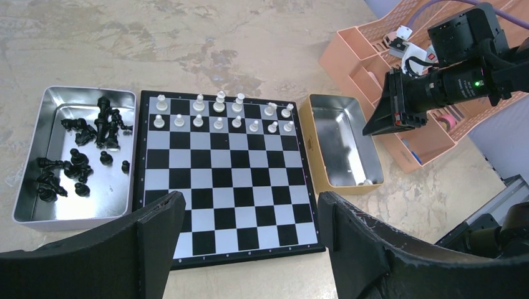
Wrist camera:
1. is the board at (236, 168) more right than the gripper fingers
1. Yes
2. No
2.
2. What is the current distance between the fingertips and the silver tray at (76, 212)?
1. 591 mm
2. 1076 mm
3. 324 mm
3.
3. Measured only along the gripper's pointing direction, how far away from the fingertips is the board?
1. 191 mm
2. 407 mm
1.
